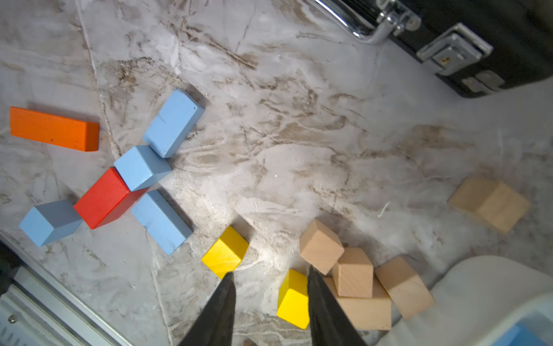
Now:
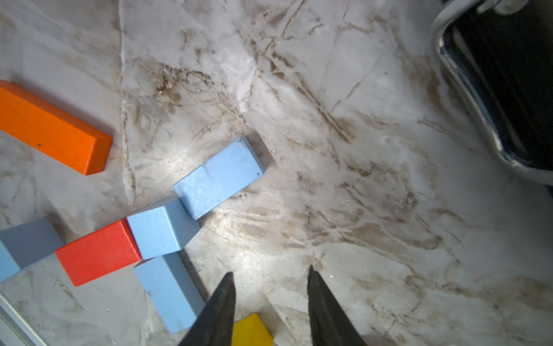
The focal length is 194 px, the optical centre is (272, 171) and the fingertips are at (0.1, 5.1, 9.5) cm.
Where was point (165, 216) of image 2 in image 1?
[138, 154]
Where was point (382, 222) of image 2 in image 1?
[297, 119]
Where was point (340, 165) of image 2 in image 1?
[254, 88]
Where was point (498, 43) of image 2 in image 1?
out of view
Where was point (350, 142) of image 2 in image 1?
[256, 68]
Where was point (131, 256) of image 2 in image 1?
[122, 191]
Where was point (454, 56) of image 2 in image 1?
out of view
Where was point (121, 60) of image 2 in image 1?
[93, 68]
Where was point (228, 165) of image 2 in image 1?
[172, 107]
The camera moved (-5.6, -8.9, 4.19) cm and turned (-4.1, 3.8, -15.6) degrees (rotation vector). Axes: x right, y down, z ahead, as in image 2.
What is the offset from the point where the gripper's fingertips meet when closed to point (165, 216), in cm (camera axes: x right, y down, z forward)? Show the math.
Match in image 1: (138, 154)
Lens distortion: small
Corrected for the turn = (138, 154) rotated by (4.1, -3.8, 15.6) degrees = (128, 99)
Disparity in y = 99 − 216 = -117 px
Pixels from centre = 99 − 171 = -72 px
Depth = (focal length × move down − pixels from centre × move ahead) ÷ disparity = (194 × (-8.9) − (-72) × 4.19) ÷ (-117) = (-1726.6 − (-301.68)) ÷ (-117) = -1424.92 ÷ (-117) = 12.2 cm
Right of the camera ≈ -6.7 cm
Down from the camera ≈ 2.6 cm
Offset = (right, down, depth) − fingertips = (-6.7, 2.6, 12.2) − (0.1, 5.1, 9.5) = (-6.8, -2.5, 2.7) cm
Between the fingers? no
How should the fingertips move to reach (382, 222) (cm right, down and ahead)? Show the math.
Match in image 1: (297, 119)
Lens distortion: small
Corrected for the turn = (297, 119) rotated by (4.1, -3.8, 15.6) degrees = (300, 112)
Disparity in y = 112 − 222 = -110 px
Pixels from centre = 112 − 171 = -59 px
Depth = (focal length × move down − pixels from centre × move ahead) ÷ disparity = (194 × (-8.9) − (-59) × 4.19) ÷ (-110) = (-1726.6 − (-247.21)) ÷ (-110) = -1479.39 ÷ (-110) = 13.4 cm
Right of the camera ≈ 7.5 cm
Down from the camera ≈ 3.3 cm
Offset = (right, down, depth) − fingertips = (7.5, 3.3, 13.4) − (0.1, 5.1, 9.5) = (7.4, -1.8, 3.9) cm
Between the fingers? no
